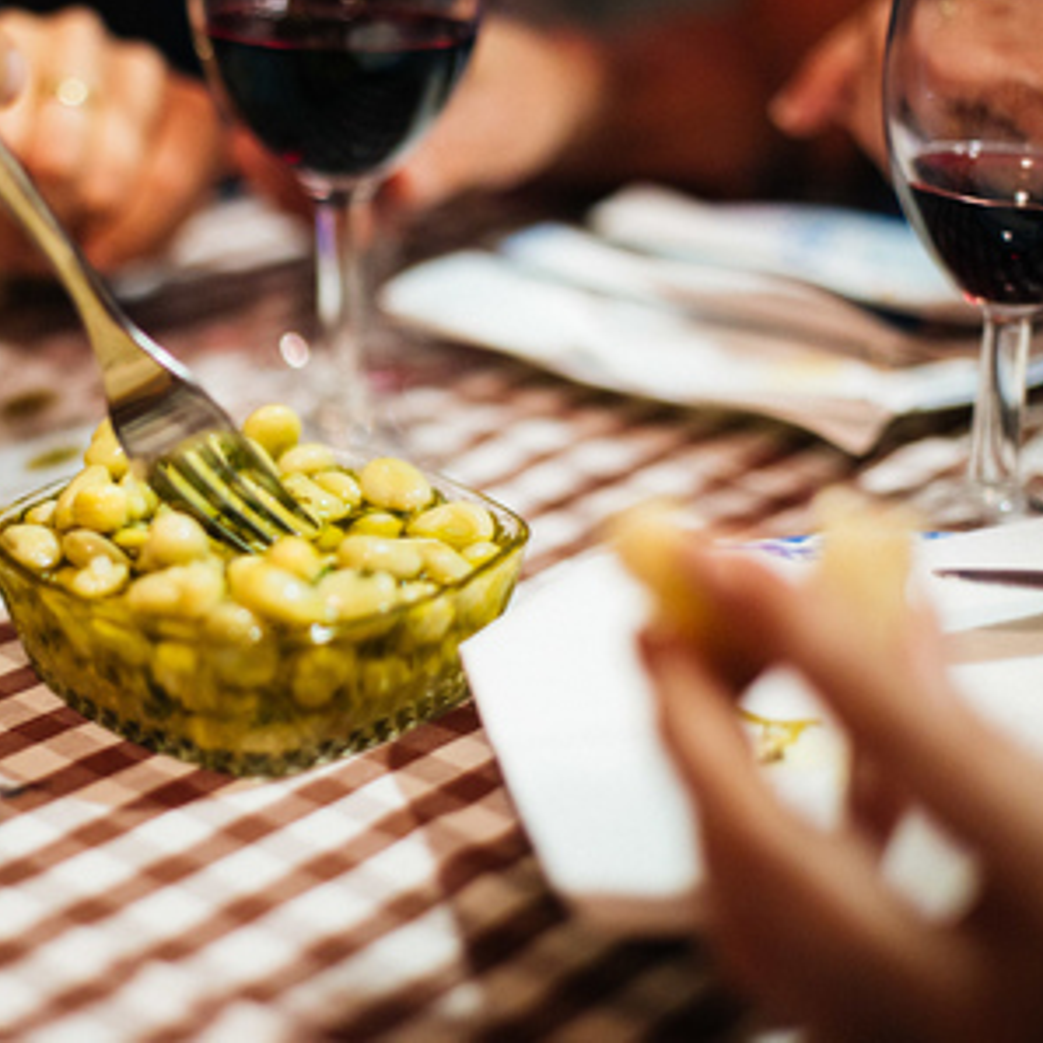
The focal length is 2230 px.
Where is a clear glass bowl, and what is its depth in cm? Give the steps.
Pixel: (264, 673)
Edges: (33, 659), (502, 610)
Apparent size = sqrt((502 - 33)^2 + (659 - 610)^2) = 472 px
Physical size: about 10.6 cm
Depth = focal length * physical size / apparent size = 2230 * 10.6 / 472 = 50.1 cm
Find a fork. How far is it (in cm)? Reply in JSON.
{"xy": [141, 372], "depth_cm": 53.6}
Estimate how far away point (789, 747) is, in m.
0.487
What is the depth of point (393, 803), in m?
0.503
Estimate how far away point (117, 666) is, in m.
0.505
